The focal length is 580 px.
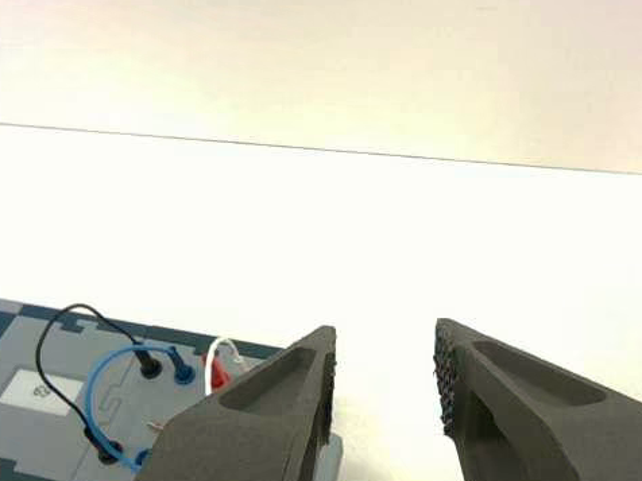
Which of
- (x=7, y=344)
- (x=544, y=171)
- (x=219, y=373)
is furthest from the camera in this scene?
(x=544, y=171)

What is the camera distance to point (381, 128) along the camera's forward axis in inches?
24.06

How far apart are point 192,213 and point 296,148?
14.1cm

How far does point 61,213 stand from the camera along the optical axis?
614mm

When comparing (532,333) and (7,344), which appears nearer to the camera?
(7,344)

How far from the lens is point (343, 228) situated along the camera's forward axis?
56.3 centimetres

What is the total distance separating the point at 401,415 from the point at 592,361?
161 millimetres

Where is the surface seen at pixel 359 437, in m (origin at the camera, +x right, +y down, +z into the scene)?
(0.029, 0.146, 0.422)

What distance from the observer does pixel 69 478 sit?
1.099 ft

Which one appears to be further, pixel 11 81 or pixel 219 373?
pixel 11 81

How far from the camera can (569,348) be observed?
45.5 cm

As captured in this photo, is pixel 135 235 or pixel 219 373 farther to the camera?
pixel 135 235

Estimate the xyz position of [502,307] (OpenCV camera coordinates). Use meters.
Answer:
(0.157, 0.058, 0.487)

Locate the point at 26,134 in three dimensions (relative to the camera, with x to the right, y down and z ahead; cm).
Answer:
(-35.6, -12.9, 71.4)

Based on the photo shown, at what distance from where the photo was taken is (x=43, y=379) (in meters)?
0.361

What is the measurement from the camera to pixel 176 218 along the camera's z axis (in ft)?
1.945

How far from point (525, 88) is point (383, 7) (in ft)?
0.513

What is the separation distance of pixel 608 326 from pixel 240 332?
12.20 inches

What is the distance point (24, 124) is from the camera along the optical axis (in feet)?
2.379

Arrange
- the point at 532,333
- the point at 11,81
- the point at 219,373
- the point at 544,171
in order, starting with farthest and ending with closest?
the point at 11,81
the point at 544,171
the point at 532,333
the point at 219,373

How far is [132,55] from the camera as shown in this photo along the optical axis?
0.620 metres

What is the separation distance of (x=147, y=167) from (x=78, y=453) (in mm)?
374

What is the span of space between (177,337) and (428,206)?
0.291 meters
